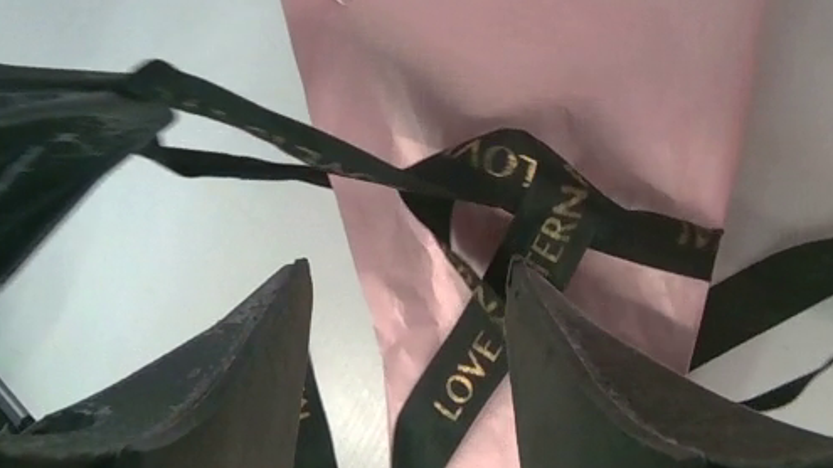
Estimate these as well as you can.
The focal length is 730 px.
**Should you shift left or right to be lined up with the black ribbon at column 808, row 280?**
right

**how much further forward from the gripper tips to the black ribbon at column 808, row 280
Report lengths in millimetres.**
63 mm

